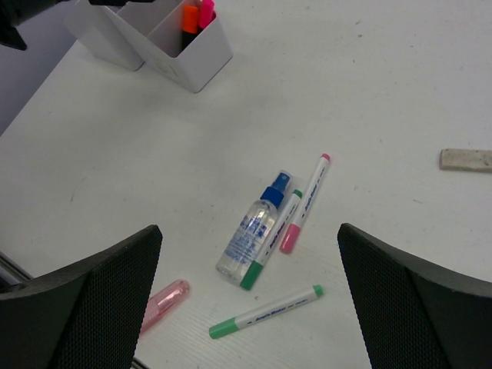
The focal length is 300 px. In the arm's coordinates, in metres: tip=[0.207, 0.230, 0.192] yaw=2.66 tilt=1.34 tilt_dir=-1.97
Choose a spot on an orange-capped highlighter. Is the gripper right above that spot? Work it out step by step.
Orange-capped highlighter: pixel (190, 11)
Spot straight below the gripper: (305, 281)
Offset right in the picture ≈ -0.118 m
Offset up in the picture ≈ 0.348 m
Picture right, in the arm's axes = (cos(yaw), sin(yaw)) = (cos(2.66), sin(2.66)) = (-0.886, 0.463)
Picture up, in the arm's axes = (-sin(yaw), cos(yaw)) = (-0.463, -0.886)
Move = offset right × picture right + offset up × picture up = -0.118 × (-0.886, 0.463) + 0.348 × (-0.463, -0.886) = (-0.057, -0.363) m
Goal = tip + move = (0.207, 0.230) + (-0.057, -0.363) = (0.150, -0.133) m
Distance to move = √((-0.057)² + (-0.363)²) = 0.367 m
Lined up (within 0.02 m)? 0.367 ≥ 0.02, so no
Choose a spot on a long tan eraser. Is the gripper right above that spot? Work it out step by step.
Long tan eraser: pixel (455, 159)
Spot straight below the gripper: (305, 281)
Offset right in the picture ≈ 0.162 m
Offset up in the picture ≈ 0.112 m
Picture right, in the arm's axes = (cos(yaw), sin(yaw)) = (cos(2.66), sin(2.66)) = (-0.886, 0.463)
Picture up, in the arm's axes = (-sin(yaw), cos(yaw)) = (-0.463, -0.886)
Move = offset right × picture right + offset up × picture up = 0.162 × (-0.886, 0.463) + 0.112 × (-0.463, -0.886) = (-0.195, -0.024) m
Goal = tip + move = (0.207, 0.230) + (-0.195, -0.024) = (0.012, 0.206) m
Distance to move = √((-0.195)² + (-0.024)²) = 0.196 m
Lined up (within 0.02 m)? 0.196 ≥ 0.02, so no
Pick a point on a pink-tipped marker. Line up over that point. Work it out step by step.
Pink-tipped marker: pixel (294, 228)
Spot straight below the gripper: (305, 281)
Offset right in the picture ≈ -0.006 m
Offset up in the picture ≈ 0.054 m
Picture right, in the arm's axes = (cos(yaw), sin(yaw)) = (cos(2.66), sin(2.66)) = (-0.886, 0.463)
Picture up, in the arm's axes = (-sin(yaw), cos(yaw)) = (-0.463, -0.886)
Move = offset right × picture right + offset up × picture up = -0.006 × (-0.886, 0.463) + 0.054 × (-0.463, -0.886) = (-0.020, -0.051) m
Goal = tip + move = (0.207, 0.230) + (-0.020, -0.051) = (0.187, 0.179) m
Distance to move = √((-0.020)² + (-0.051)²) = 0.055 m
Lined up before moving (within 0.02 m)? 0.055 ≥ 0.02, so no
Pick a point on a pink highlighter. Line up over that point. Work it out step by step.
Pink highlighter: pixel (164, 300)
Spot straight below the gripper: (305, 281)
Offset right in the picture ≈ -0.152 m
Offset up in the picture ≈ -0.015 m
Picture right, in the arm's axes = (cos(yaw), sin(yaw)) = (cos(2.66), sin(2.66)) = (-0.886, 0.463)
Picture up, in the arm's axes = (-sin(yaw), cos(yaw)) = (-0.463, -0.886)
Move = offset right × picture right + offset up × picture up = -0.152 × (-0.886, 0.463) + (-0.015) × (-0.463, -0.886) = (0.142, -0.057) m
Goal = tip + move = (0.207, 0.230) + (0.142, -0.057) = (0.349, 0.173) m
Distance to move = √(0.142² + (-0.057)²) = 0.153 m
Lined up before moving (within 0.02 m)? 0.153 ≥ 0.02, so no
